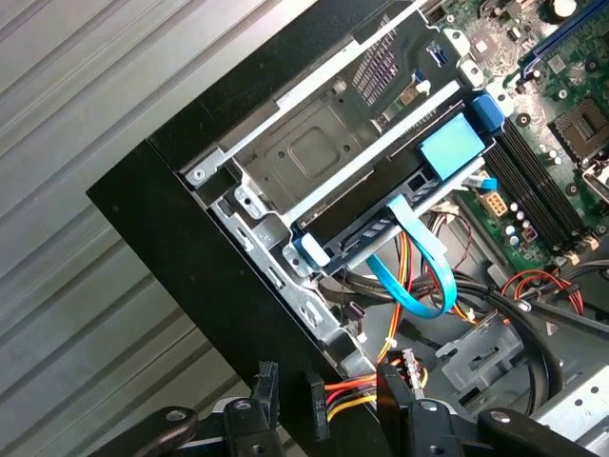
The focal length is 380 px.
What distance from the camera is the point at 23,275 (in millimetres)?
331

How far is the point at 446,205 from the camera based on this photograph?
1.056 feet

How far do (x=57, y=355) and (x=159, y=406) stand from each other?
0.335ft

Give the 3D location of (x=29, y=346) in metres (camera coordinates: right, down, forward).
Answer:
(-0.248, 0.101, 0.334)

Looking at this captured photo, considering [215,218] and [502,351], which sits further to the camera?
[502,351]

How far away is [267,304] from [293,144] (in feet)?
0.643

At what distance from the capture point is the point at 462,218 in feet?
0.995

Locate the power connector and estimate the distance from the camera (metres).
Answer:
[412,367], 0.171 metres

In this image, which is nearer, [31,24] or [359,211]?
[359,211]

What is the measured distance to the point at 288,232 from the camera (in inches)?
7.10

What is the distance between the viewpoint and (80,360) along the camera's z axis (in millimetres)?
337

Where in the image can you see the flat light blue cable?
(433, 258)

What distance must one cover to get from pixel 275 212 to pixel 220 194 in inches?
1.08

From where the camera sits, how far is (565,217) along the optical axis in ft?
1.043

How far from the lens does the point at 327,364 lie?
165 mm

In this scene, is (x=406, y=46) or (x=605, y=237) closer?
(x=406, y=46)

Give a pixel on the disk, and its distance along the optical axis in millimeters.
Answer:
(382, 205), 182 millimeters

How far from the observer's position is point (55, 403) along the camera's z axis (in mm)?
338

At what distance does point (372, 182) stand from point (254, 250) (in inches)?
2.58

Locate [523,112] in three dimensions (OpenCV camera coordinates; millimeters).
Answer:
(187, -103, 317)
